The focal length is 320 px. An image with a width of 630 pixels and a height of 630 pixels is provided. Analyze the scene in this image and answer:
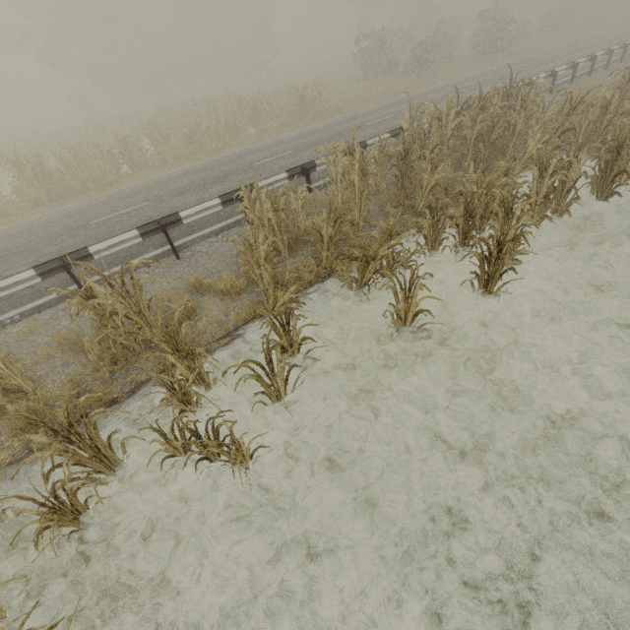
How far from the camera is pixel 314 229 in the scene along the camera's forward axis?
582 cm

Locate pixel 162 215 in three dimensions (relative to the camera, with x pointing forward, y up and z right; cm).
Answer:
(921, 292, -445)

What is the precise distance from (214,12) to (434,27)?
1037 inches

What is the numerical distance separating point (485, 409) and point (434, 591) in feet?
7.38

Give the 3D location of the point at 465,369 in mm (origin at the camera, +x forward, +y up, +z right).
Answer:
(4930, -855, 2349)

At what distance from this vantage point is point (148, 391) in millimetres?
4922

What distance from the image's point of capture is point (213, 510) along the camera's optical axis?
3.93 metres

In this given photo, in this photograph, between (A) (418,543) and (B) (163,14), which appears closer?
(A) (418,543)

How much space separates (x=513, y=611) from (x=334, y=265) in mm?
5150

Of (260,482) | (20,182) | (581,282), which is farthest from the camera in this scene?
(20,182)

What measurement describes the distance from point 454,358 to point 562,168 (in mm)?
4662

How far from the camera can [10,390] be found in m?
4.89

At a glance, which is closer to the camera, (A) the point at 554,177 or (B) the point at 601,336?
(B) the point at 601,336

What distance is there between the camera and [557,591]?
2945 mm

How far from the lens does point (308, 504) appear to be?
3814 millimetres

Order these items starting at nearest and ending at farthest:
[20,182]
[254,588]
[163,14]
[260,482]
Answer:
[254,588] → [260,482] → [20,182] → [163,14]

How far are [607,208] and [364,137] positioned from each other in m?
8.51

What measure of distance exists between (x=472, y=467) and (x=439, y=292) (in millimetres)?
3490

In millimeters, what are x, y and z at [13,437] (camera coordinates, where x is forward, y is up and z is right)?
(4352, -1693, -4168)

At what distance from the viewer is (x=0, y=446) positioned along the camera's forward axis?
4.28m

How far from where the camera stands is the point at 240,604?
321cm

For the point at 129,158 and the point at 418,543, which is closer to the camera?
the point at 418,543
